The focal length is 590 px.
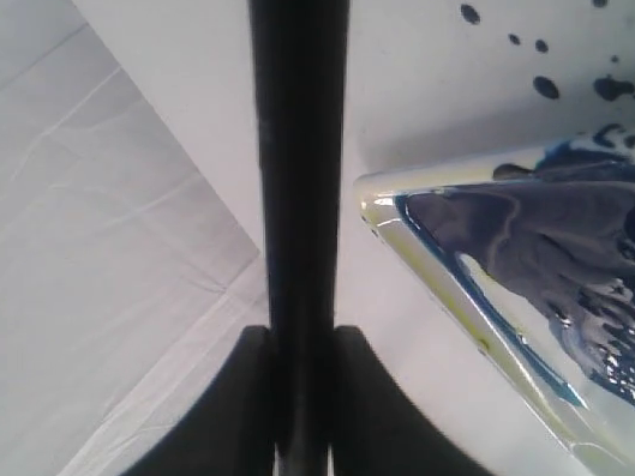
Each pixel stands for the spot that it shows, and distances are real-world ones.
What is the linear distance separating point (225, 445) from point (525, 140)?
0.354 feet

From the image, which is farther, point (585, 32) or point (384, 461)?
point (585, 32)

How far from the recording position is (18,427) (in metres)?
0.64

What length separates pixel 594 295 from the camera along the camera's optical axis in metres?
0.17

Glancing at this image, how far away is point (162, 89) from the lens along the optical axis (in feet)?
1.43

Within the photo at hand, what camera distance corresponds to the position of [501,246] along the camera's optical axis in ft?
0.64

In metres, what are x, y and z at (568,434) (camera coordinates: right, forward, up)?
(0.112, 0.276, -0.088)

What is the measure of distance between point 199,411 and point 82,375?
2.135 ft

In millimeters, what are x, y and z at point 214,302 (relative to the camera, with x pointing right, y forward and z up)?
(-134, 764, -84)

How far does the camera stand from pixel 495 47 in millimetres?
130

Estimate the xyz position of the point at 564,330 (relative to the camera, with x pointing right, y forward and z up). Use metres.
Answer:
(0.084, 0.207, -0.031)

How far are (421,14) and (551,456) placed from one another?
1.044 feet

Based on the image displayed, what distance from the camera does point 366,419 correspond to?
0.276ft

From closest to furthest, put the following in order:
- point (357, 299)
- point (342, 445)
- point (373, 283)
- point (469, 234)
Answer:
point (342, 445)
point (469, 234)
point (373, 283)
point (357, 299)

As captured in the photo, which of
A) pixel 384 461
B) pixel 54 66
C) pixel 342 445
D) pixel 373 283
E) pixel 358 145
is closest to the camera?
pixel 384 461

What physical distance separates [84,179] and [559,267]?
494 millimetres

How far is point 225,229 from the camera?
28.31 inches

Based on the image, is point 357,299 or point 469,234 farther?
point 357,299

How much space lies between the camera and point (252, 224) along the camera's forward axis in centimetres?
57.6

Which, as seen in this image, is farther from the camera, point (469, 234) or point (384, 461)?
point (469, 234)

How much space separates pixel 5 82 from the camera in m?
0.48
